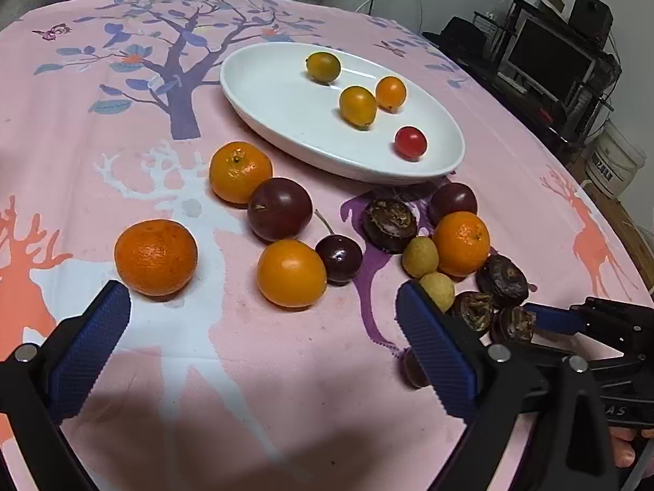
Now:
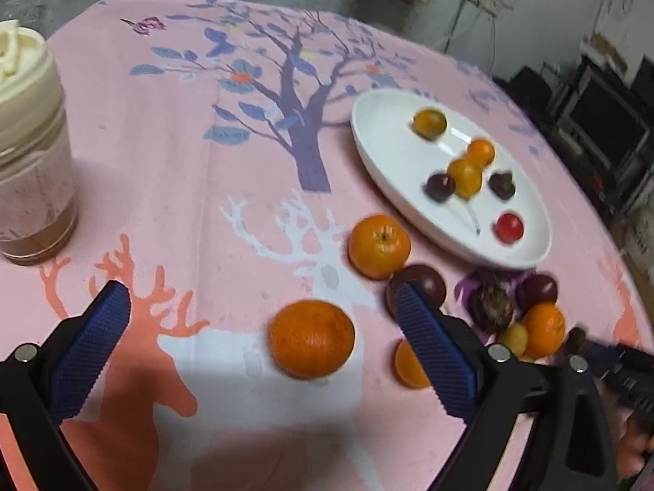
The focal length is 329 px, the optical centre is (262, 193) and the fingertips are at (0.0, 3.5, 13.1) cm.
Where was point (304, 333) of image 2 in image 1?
[135, 246]
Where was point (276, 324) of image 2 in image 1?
[117, 245]
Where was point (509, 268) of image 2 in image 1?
[407, 179]
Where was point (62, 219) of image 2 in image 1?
out of view
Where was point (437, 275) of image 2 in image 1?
[299, 188]
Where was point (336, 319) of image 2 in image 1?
[166, 230]
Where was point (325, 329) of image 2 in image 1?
[153, 239]
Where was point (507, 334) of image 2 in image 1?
[409, 248]
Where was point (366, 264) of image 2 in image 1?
[224, 190]
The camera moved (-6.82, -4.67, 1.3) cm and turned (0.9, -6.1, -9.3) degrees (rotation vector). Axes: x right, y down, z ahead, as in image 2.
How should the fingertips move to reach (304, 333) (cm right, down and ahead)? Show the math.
Same point in image 1: (135, 246)
Lens distortion: too large to triangulate
Estimated depth ~ 14.2 cm
Right of the camera ~ 2.0 cm
Down from the camera ~ 6.5 cm
From the fingertips = (right, down, depth) - fingertips = (2.0, 6.5, 14.2) - (0.0, 3.5, 13.1) = (2.0, 3.0, 1.1) cm
Between the fingers? no
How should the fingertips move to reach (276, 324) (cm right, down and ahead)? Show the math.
Same point in image 1: (117, 245)
Lens distortion: too large to triangulate
Estimated depth ~ 15.1 cm
Right of the camera ~ 0.7 cm
Down from the camera ~ 6.4 cm
From the fingertips = (right, down, depth) - fingertips = (0.7, 6.4, 15.1) - (0.0, 3.5, 13.1) = (0.7, 2.9, 2.0) cm
Between the fingers? no
